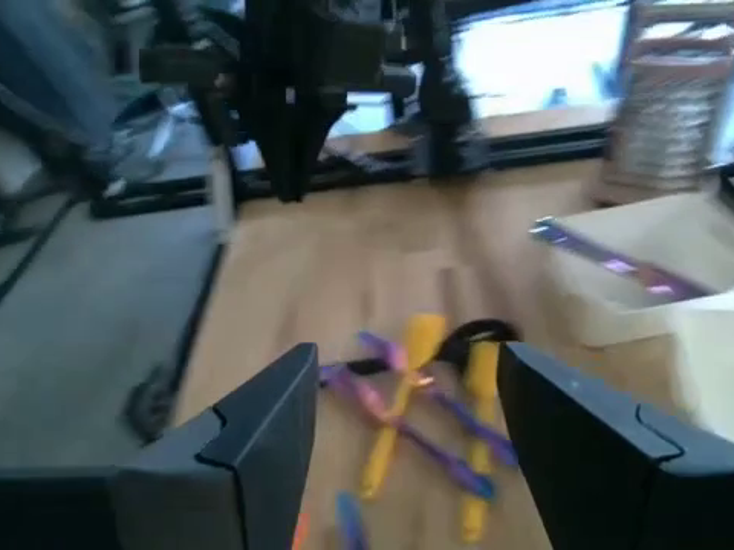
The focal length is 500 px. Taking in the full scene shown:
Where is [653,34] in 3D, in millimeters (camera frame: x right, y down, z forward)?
(334, -281, 573)

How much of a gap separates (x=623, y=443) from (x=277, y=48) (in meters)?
0.30

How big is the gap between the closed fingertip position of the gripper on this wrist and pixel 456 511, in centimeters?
38.9

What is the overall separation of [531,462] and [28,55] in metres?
3.16

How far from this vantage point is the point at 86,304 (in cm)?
206.6

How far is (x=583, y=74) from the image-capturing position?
2608mm

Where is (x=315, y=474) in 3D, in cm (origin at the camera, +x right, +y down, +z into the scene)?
(-5.0, 19.5, 48.5)

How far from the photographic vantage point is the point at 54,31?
2.60m

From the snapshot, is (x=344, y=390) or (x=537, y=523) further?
(x=344, y=390)

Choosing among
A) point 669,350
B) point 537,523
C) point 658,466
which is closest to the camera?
point 658,466

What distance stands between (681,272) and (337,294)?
0.42m

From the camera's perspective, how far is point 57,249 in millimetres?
2417

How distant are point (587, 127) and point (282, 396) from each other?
896 mm

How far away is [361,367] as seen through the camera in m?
0.55

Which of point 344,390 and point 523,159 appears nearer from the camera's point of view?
point 344,390

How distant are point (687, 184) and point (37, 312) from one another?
232.3 cm

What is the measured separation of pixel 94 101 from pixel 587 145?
2991 millimetres

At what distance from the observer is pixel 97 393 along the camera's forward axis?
1.70 metres

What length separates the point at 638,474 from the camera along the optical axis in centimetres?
6.1

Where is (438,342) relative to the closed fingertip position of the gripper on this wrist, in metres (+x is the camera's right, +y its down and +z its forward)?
(0.067, 0.056, 0.436)

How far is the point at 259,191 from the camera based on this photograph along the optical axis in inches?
33.83

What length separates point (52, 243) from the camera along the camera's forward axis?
8.113 ft

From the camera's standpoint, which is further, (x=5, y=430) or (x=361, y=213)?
(x=5, y=430)

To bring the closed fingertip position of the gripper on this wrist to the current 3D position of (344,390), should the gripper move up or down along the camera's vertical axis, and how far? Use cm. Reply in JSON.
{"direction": "down", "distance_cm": 10.4}

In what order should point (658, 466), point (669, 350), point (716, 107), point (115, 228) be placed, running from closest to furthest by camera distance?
point (658, 466)
point (669, 350)
point (716, 107)
point (115, 228)

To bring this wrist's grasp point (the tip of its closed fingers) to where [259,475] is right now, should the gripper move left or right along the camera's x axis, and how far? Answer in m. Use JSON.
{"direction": "left", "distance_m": 0.025}

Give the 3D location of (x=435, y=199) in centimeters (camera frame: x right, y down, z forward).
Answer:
(10.7, -11.9, 78.4)
